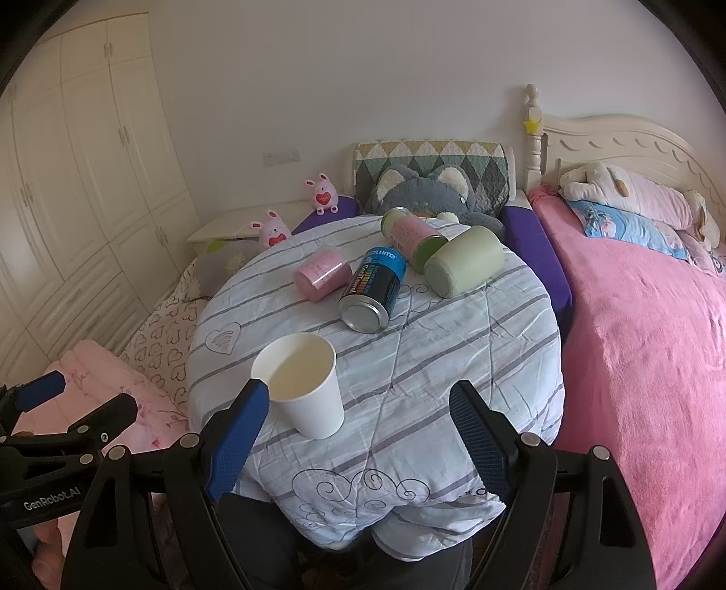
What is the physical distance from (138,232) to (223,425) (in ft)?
6.805

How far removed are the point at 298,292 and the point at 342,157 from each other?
116.7cm

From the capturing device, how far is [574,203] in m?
0.794

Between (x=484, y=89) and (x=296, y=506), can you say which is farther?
(x=484, y=89)

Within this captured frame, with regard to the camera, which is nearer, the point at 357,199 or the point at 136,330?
the point at 357,199

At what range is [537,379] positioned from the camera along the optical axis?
10.09 inches

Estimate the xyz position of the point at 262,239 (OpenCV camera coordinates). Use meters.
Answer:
(-0.290, -0.217, 0.800)

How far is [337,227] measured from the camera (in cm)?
60.3

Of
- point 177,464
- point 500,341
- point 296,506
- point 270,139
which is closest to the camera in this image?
point 177,464

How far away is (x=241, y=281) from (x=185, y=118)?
1.820 m

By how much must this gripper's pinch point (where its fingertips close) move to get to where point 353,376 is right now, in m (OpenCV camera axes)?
(-0.006, 0.036, 0.174)

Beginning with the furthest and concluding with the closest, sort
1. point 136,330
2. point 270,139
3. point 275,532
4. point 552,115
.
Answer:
point 136,330 → point 270,139 → point 552,115 → point 275,532

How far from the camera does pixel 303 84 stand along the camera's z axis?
1.067 meters

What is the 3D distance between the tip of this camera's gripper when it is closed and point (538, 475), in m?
0.089

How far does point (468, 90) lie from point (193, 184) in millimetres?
1928

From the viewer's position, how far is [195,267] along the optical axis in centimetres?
131.8

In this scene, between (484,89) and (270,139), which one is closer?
(484,89)

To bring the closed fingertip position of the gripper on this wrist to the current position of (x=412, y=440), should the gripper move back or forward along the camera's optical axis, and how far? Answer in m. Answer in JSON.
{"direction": "forward", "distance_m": 0.104}

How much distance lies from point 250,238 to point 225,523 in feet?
4.355

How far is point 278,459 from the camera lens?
0.790 ft

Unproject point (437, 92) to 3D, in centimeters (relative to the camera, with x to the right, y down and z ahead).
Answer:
(35.3, -97.4, 93.0)

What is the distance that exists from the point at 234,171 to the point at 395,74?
118.0cm

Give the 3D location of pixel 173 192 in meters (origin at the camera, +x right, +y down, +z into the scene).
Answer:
(-1.388, -0.895, 1.628)

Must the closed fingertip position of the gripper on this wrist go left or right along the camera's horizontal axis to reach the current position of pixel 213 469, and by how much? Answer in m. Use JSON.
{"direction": "left", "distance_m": 0.042}

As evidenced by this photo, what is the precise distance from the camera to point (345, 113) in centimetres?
113.5

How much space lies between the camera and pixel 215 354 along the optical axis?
1.173ft

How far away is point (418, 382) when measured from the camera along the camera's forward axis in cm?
28.2
